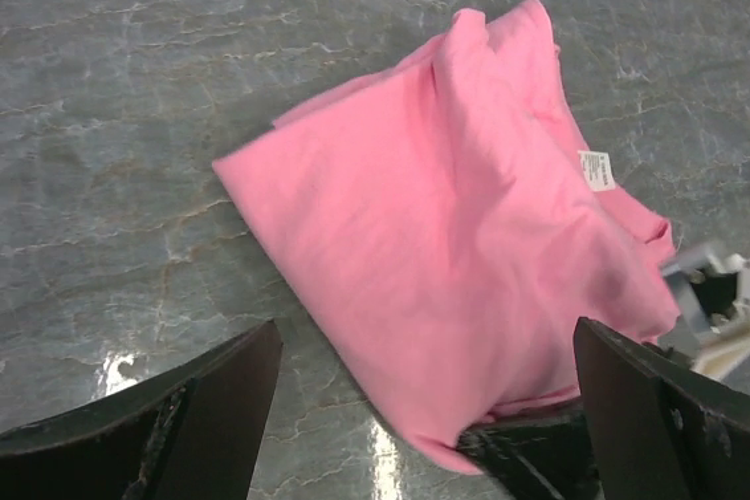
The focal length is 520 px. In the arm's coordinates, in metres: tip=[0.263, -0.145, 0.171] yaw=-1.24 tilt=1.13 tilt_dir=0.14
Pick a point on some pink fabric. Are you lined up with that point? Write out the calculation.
Pink fabric: at (419, 200)
Where the gripper would land, going straight down: (323, 357)
Offset right in the picture ≈ 0.043 m
Offset up in the picture ≈ 0.085 m
Picture right, in the arm's axes = (cos(yaw), sin(yaw)) = (cos(-1.24), sin(-1.24)) = (0.325, -0.946)
Picture up, in the arm's axes = (-sin(yaw), cos(yaw)) = (0.946, 0.325)
Move = offset right × picture right + offset up × picture up = 0.043 × (0.325, -0.946) + 0.085 × (0.946, 0.325) = (0.094, -0.013) m
Target = tip + move = (0.263, -0.145) + (0.094, -0.013) = (0.357, -0.158) m
Length of the move = √(0.094² + (-0.013)²) = 0.095 m
Lined up (within 0.02 m)? 0.095 ≥ 0.02, so no
